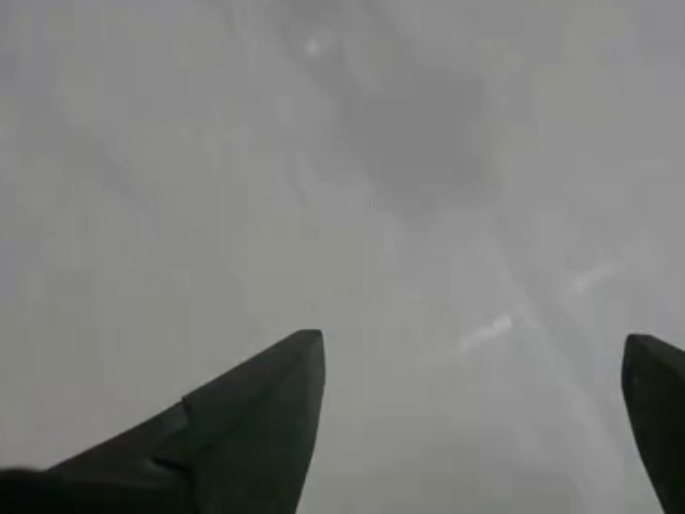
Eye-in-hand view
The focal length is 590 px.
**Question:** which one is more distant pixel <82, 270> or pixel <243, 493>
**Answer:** Pixel <82, 270> is deeper.

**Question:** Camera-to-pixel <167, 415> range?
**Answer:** That's 7 centimeters.

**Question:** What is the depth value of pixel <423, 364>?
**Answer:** It's about 27 centimeters away.

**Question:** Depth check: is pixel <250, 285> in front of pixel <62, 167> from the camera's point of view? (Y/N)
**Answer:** Y

